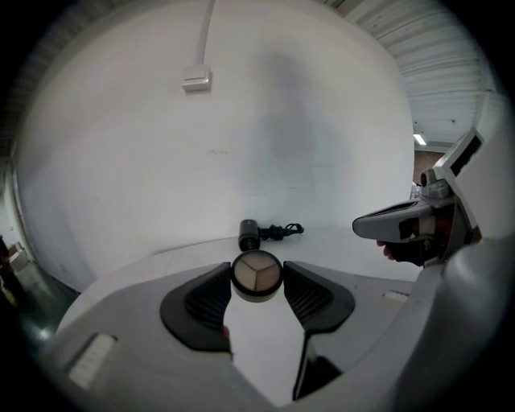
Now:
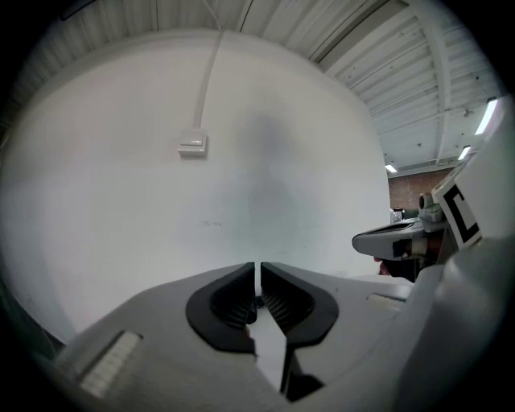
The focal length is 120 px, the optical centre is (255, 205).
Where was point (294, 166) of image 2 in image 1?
[307, 101]
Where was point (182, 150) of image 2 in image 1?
[185, 85]
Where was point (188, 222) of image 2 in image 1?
[194, 153]
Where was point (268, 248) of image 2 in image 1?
[274, 183]
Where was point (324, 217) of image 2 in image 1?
[338, 162]
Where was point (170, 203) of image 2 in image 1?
[176, 137]
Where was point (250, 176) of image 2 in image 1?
[257, 107]
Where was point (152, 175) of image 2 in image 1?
[159, 114]
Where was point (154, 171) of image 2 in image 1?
[161, 110]
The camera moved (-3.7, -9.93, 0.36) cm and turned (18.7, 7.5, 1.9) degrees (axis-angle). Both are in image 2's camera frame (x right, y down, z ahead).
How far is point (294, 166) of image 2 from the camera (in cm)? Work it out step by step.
In image 1: (307, 101)
Lens distortion: too large to triangulate
Estimated depth ≈ 49.8 cm
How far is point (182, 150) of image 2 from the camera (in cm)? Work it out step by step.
In image 1: (185, 85)
Lens distortion: too large to triangulate
Estimated depth ≈ 31.0 cm
